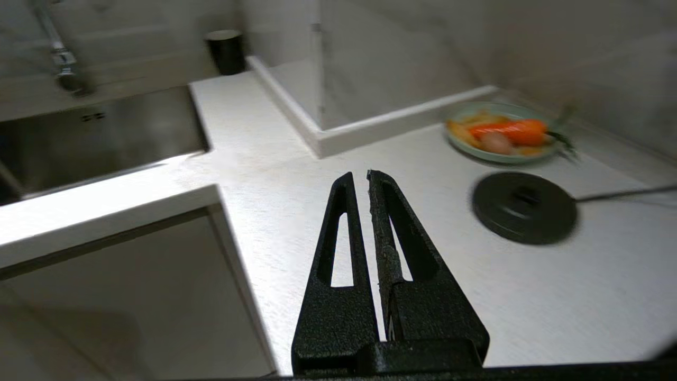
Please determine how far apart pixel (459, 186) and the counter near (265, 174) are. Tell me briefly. Around 30.0 cm, point to point.
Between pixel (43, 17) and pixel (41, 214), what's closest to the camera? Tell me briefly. Closer: pixel (41, 214)
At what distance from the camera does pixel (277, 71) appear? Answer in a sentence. Pixel (277, 71) sits about 68.5 cm away.
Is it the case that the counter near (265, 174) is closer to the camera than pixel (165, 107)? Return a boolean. true
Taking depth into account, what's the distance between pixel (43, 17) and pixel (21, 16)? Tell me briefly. Just about 6.0 cm.
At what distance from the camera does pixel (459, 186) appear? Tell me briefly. Maybe 50.1 cm.
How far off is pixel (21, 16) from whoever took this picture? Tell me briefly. Roughly 73.5 cm.
